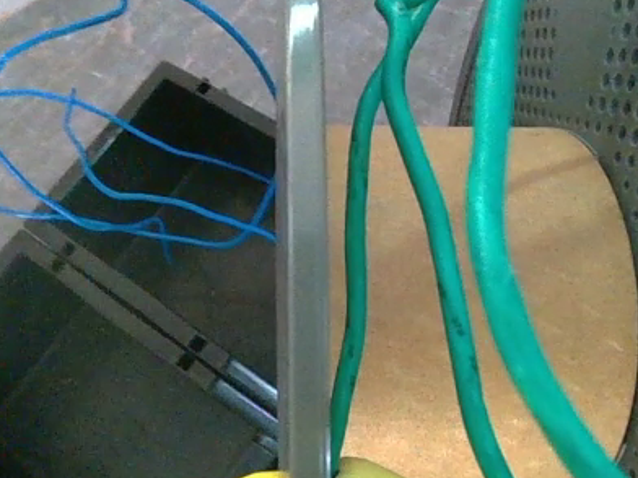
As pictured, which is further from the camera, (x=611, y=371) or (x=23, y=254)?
(x=23, y=254)

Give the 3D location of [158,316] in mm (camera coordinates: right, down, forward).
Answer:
(-75, 36, 298)

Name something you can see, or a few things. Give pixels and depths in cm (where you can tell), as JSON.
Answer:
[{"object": "green cable", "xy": [490, 246]}, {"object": "blue cable", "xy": [43, 140]}, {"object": "black two-compartment box", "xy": [43, 408], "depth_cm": 37.1}]

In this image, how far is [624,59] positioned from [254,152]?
264mm

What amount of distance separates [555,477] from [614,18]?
0.284 ft

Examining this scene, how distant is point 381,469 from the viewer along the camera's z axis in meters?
0.09

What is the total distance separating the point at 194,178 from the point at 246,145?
69mm

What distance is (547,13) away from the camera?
0.483 ft

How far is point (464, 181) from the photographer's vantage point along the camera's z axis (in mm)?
122

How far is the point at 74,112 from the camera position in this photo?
0.46m

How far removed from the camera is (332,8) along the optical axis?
45.7 centimetres

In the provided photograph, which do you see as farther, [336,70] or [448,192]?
[336,70]

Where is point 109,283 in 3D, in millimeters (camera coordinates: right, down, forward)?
(-102, 22, 309)

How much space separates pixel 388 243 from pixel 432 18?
0.36 meters

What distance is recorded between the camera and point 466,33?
1.411ft

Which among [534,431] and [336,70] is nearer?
[534,431]

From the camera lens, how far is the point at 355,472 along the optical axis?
3.33 inches

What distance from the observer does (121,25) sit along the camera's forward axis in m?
0.48
